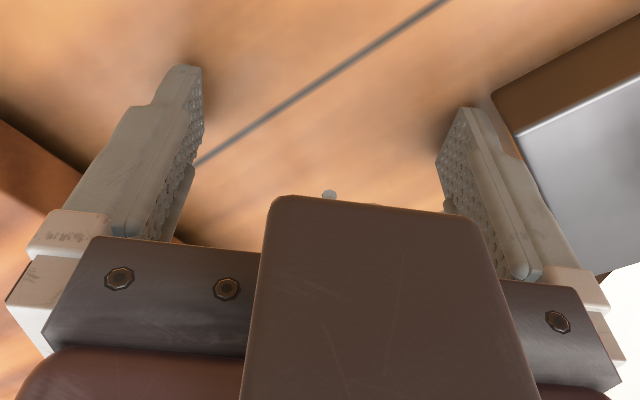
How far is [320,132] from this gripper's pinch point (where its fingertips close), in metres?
0.010

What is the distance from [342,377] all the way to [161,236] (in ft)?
0.292

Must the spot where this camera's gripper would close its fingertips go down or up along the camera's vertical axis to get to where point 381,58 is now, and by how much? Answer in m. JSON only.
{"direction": "up", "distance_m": 0.019}

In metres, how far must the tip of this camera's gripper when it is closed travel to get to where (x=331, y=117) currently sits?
0.004

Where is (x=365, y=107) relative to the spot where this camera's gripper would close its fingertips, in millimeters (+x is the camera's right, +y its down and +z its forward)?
(14, -4, 0)

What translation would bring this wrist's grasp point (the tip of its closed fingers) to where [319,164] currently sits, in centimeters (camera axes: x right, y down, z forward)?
(-0.3, 1.6, 2.1)

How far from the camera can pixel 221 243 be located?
215mm

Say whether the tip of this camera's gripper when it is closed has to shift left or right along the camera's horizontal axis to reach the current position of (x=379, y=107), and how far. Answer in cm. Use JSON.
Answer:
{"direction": "right", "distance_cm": 2.0}

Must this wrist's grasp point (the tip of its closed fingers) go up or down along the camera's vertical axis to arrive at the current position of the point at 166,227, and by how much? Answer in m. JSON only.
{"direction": "down", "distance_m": 0.039}

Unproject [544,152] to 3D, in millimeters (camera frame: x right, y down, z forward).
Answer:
(75, -16, 134)

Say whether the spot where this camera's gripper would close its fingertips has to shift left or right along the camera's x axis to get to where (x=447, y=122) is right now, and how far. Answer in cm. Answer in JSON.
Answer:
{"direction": "right", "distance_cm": 4.7}

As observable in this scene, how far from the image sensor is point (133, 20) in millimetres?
134

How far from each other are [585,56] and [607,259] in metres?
0.092

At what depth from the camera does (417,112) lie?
15.7cm

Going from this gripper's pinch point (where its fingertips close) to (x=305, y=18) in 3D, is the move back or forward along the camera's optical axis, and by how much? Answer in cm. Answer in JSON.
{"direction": "back", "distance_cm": 2.2}

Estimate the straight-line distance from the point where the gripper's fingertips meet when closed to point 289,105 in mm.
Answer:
16

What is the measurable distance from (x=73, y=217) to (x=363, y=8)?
10.4cm

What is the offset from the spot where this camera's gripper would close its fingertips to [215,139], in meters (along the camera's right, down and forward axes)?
(-0.047, 0.006, 0.012)

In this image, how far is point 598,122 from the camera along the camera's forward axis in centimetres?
12.6

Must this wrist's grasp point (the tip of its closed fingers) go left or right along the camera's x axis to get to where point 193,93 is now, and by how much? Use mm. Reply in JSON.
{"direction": "left", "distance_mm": 45}
